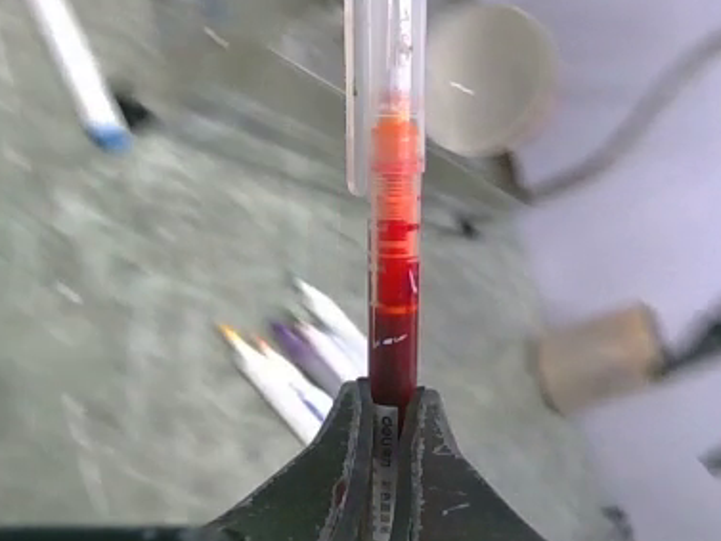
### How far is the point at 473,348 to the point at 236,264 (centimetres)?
28

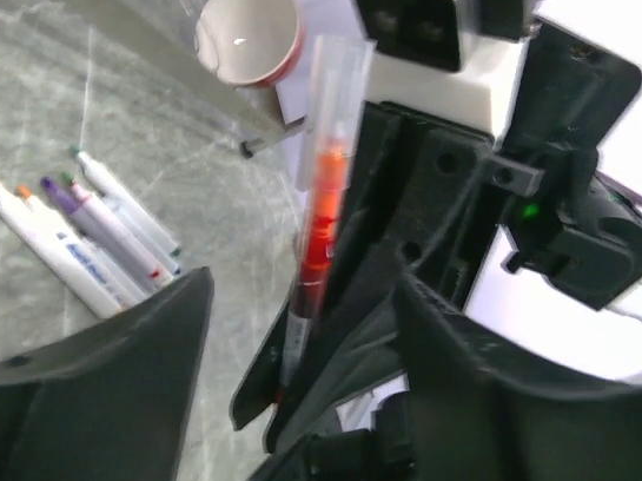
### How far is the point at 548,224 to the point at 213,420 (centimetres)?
27

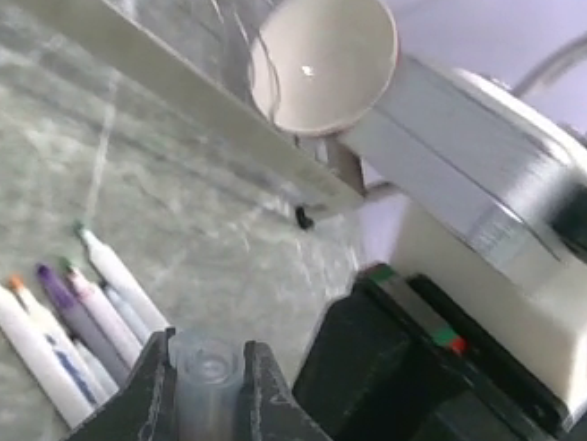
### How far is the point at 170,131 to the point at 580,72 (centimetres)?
46

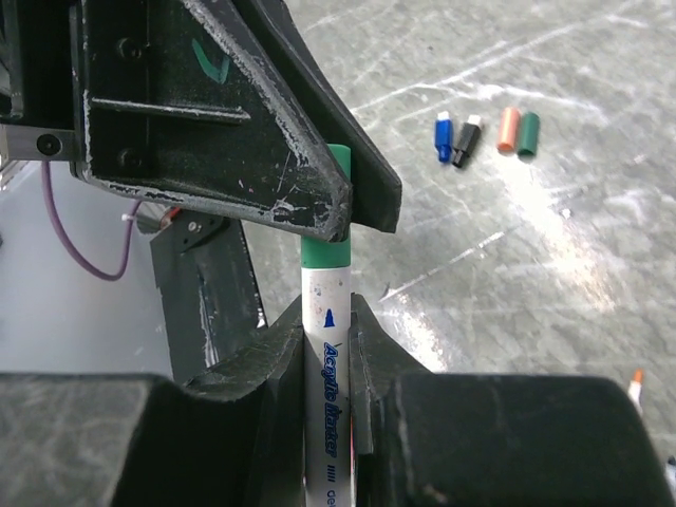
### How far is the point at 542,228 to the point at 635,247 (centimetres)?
5

